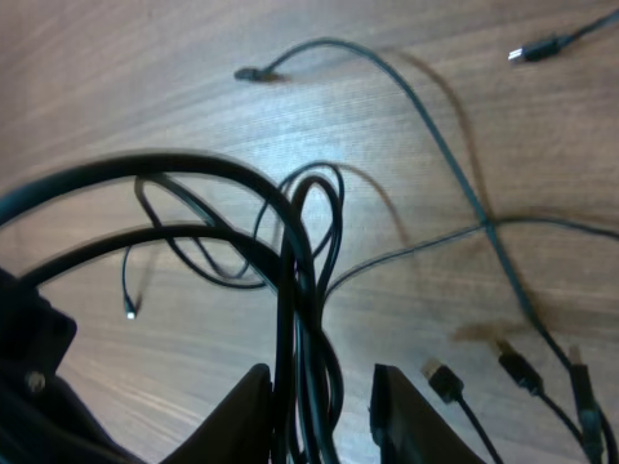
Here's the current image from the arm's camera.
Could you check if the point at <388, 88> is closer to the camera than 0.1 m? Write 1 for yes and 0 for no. 0
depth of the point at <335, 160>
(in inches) The point at <335, 160> sits about 11.4 in away.
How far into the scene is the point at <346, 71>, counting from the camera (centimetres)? It's about 28.1 cm away.
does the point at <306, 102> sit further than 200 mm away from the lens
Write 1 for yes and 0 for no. 1
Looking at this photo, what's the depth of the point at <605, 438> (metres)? It's roughly 0.206 m from the lens.
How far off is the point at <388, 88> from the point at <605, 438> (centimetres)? Just about 23.0 cm.
